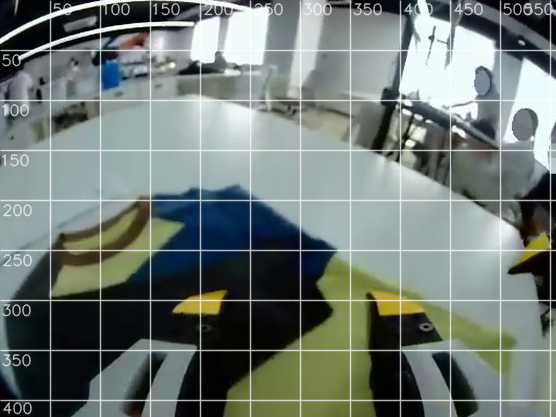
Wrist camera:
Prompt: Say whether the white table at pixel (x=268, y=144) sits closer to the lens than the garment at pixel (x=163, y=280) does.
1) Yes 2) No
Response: 2

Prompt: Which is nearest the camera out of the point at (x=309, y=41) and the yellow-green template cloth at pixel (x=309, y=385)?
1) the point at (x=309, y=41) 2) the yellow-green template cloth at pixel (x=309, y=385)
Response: 2

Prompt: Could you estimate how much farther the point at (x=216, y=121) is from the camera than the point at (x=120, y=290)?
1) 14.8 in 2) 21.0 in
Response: 1

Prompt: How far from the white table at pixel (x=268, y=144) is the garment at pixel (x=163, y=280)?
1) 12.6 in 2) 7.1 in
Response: 1

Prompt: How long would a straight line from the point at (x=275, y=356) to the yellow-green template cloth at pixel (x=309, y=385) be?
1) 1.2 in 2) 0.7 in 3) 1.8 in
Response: 1

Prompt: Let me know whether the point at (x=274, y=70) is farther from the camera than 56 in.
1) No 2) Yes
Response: 2

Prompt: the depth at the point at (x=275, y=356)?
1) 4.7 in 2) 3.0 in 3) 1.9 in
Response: 1

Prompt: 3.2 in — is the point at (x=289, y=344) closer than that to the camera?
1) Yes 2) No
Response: 2

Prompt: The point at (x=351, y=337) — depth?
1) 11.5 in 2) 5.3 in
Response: 2

